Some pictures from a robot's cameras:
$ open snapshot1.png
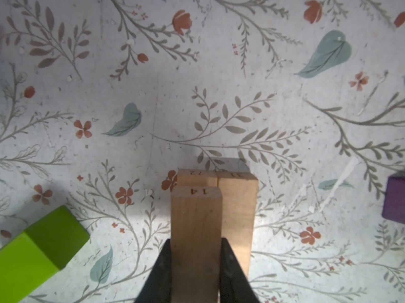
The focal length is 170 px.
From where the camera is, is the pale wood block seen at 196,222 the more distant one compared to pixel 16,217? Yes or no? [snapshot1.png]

no

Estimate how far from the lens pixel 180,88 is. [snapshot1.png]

That's 10.8cm.

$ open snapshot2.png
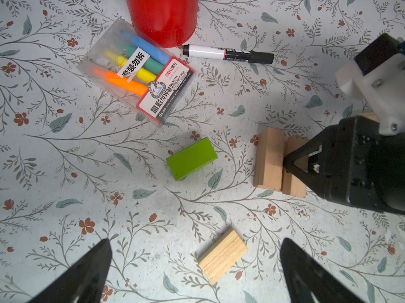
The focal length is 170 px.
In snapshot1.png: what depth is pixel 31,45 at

Pixel 31,45 sits about 10.0cm away.

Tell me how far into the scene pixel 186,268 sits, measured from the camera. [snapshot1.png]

Estimated at 8.2cm.

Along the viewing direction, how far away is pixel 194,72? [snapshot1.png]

10.6cm from the camera.

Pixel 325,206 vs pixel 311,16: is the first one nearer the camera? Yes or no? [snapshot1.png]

no

